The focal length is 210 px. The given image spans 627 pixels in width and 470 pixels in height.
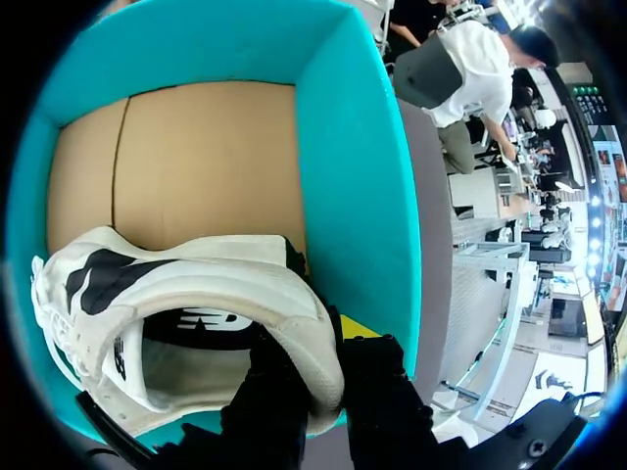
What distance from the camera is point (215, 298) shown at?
0.063 m

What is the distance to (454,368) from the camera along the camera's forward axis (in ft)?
6.921

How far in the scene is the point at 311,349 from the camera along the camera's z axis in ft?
0.205

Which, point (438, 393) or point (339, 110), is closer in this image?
point (339, 110)

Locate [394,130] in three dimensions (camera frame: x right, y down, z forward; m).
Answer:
(0.036, -0.060, 0.097)

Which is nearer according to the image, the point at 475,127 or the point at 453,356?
the point at 475,127

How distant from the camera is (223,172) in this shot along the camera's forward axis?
0.173 m

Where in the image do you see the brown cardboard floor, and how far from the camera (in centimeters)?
(196, 158), 15.8 centimeters

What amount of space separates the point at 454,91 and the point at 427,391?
1008 mm

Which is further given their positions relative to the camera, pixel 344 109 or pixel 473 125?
pixel 473 125

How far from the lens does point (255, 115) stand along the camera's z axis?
18.2cm

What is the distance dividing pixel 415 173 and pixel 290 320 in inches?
12.81

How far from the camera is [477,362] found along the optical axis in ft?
8.632

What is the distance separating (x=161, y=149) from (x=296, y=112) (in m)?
0.154

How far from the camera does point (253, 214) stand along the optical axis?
0.622 ft

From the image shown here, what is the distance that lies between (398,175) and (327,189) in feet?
0.253

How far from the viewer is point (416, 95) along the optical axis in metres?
0.690

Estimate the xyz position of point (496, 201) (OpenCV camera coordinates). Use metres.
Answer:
(1.451, -0.342, 1.317)
